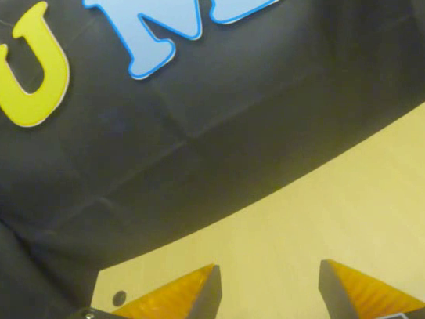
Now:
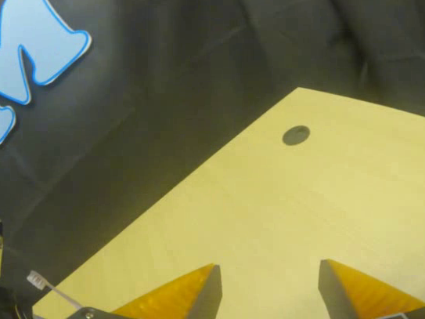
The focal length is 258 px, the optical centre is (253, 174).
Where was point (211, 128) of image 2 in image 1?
[380, 105]
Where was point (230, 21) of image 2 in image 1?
[403, 9]
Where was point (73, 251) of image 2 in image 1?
[193, 209]
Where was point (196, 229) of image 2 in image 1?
[376, 196]
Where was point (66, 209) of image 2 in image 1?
[208, 161]
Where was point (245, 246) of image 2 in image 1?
out of view
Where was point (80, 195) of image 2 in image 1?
[231, 148]
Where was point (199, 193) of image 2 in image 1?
[372, 164]
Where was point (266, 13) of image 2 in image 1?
out of view
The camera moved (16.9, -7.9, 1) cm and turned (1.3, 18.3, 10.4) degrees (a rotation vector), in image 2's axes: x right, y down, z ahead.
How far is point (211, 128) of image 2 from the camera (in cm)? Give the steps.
Same point in image 1: (380, 105)
Lens distortion: too large to triangulate
Depth by eye ≈ 56.9 cm
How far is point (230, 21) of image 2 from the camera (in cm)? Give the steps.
Same point in image 1: (403, 9)
Lens distortion: too large to triangulate
Depth by eye ≈ 47.4 cm
